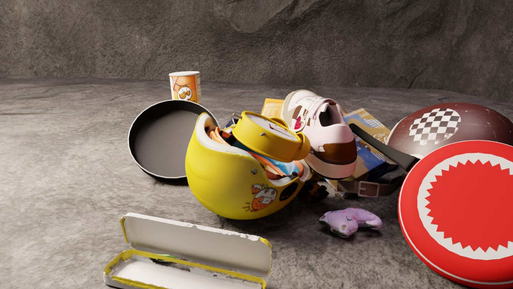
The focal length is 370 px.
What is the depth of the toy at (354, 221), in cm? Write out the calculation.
Opposite edges: (326, 226), (378, 216)
True size ≈ 9.1 cm
Size in pixels = √((378 − 326)² + (226 − 216)²) = 53 px
Distance = focal length × true size / size in pixels = 370 × 9.1 / 53 = 63.5 cm
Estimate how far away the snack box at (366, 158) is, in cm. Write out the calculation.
Opposite edges: (363, 108), (363, 197)
True size ≈ 20.2 cm
Size in pixels = 197 − 108 = 89 px
Distance = focal length × true size / size in pixels = 370 × 20.2 / 89 = 84.0 cm
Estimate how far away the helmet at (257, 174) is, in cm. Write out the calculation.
Opposite edges: (185, 168), (310, 169)
True size ≈ 22.7 cm
Size in pixels = √((310 − 185)² + (169 − 168)²) = 125 px
Distance = focal length × true size / size in pixels = 370 × 22.7 / 125 = 67.2 cm
